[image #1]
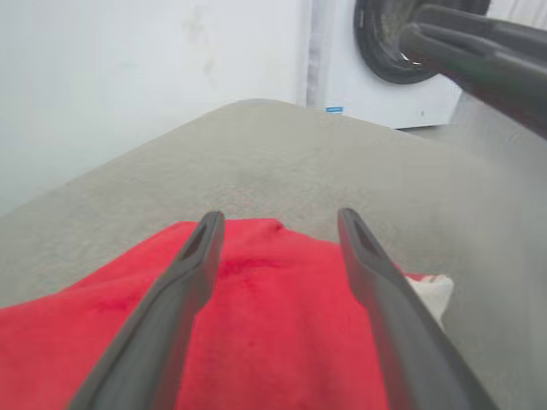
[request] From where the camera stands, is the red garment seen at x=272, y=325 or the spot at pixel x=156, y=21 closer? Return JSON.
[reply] {"answer": "red garment seen at x=272, y=325"}
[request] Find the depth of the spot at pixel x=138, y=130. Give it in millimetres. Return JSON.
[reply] {"answer_mm": 591}
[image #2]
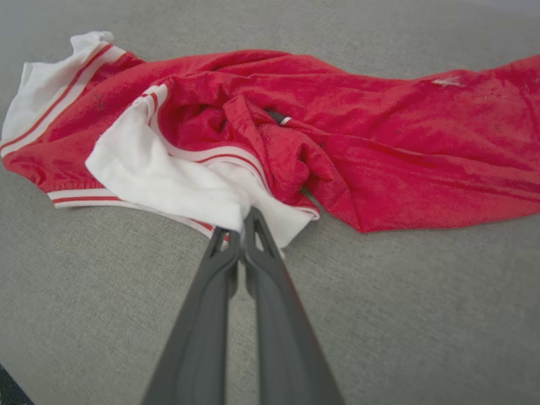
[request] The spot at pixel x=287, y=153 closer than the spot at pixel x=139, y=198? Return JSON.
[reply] {"answer": false}
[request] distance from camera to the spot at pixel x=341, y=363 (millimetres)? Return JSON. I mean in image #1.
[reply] {"answer_mm": 175}
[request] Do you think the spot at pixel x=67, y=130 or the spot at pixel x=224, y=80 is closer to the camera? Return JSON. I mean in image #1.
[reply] {"answer": "spot at pixel x=67, y=130"}
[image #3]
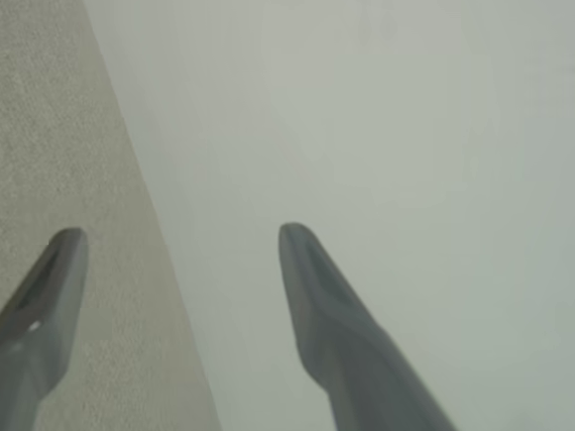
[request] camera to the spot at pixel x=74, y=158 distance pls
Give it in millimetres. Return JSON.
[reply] {"answer_mm": 281}
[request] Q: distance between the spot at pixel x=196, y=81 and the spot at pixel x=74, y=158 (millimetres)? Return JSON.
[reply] {"answer_mm": 347}
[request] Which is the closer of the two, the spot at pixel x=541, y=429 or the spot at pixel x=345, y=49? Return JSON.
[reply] {"answer": "spot at pixel x=345, y=49"}
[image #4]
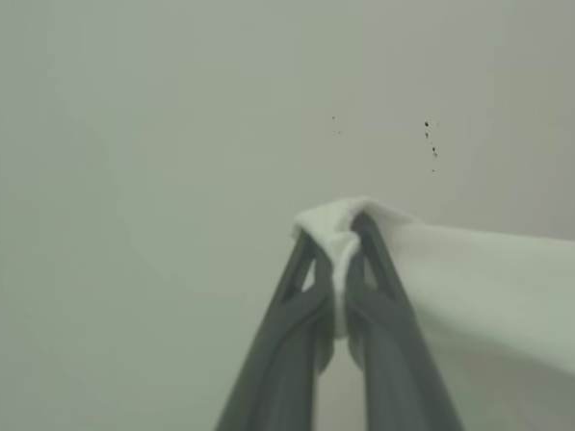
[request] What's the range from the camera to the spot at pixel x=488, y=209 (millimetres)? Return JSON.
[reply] {"answer_mm": 431}
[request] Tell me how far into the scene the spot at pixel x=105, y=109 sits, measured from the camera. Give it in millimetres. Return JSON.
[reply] {"answer_mm": 413}
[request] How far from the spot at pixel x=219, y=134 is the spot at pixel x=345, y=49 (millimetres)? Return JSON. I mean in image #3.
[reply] {"answer_mm": 186}
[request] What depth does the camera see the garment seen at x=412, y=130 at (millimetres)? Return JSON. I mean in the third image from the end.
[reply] {"answer_mm": 192}
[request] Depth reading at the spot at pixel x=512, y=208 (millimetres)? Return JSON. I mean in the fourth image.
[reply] {"answer_mm": 430}
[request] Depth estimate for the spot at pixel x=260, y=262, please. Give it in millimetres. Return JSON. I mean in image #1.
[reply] {"answer_mm": 229}
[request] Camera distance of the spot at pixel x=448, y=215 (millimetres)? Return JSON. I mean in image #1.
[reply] {"answer_mm": 297}
